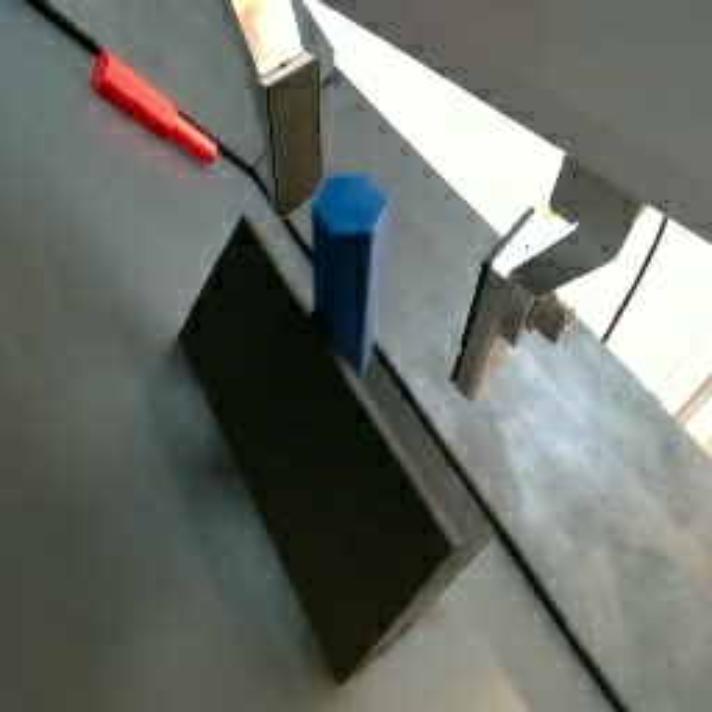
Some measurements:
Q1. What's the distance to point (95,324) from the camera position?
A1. Roughly 0.149 metres.

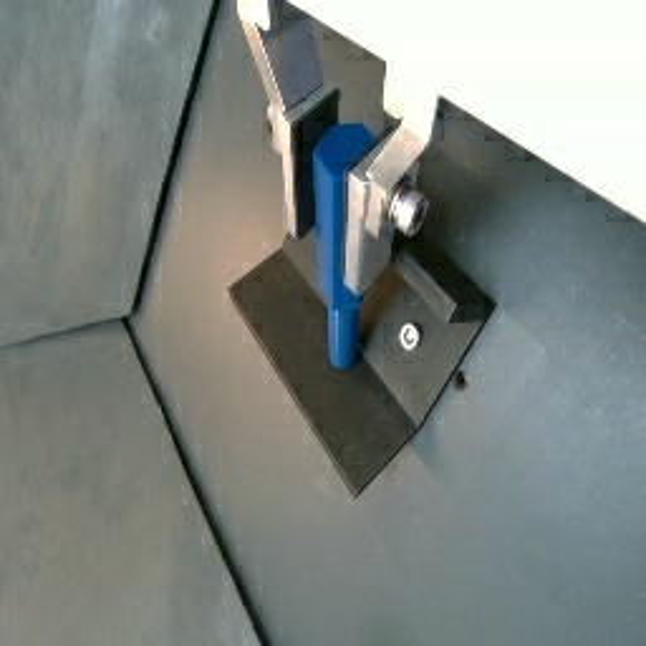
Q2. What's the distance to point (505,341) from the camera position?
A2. Roughly 0.174 metres.

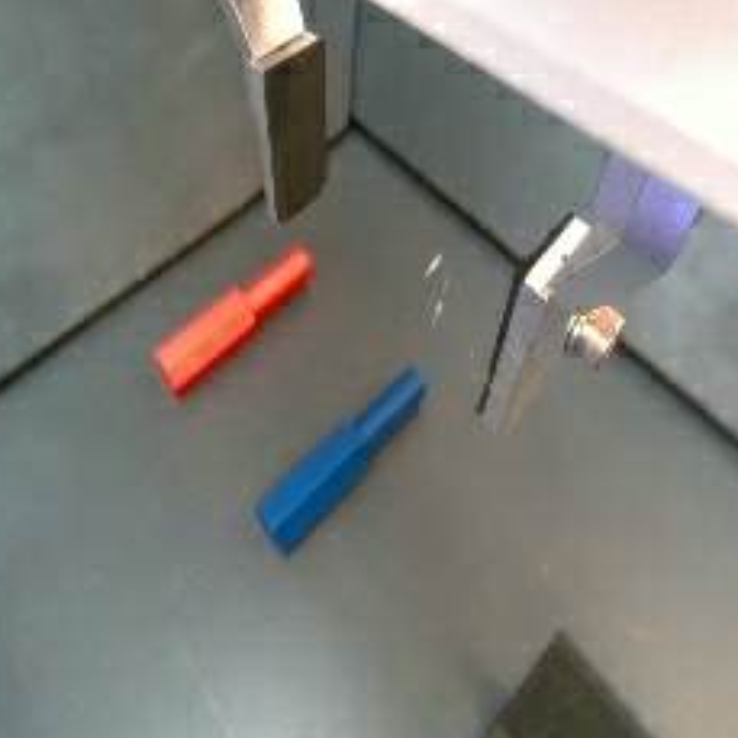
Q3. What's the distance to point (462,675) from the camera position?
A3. Roughly 0.218 metres.

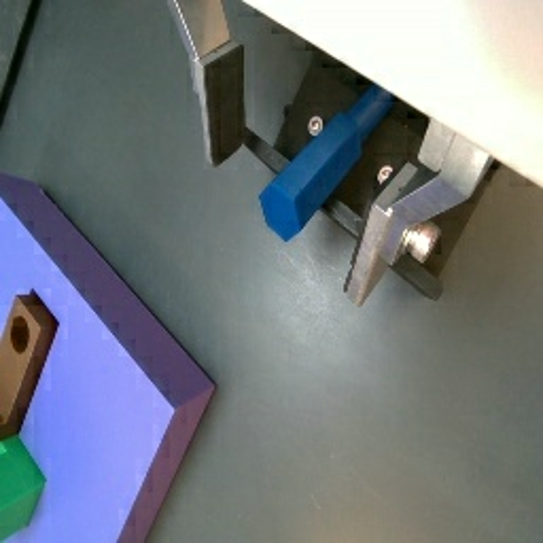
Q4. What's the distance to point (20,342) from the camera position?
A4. Roughly 0.233 metres.

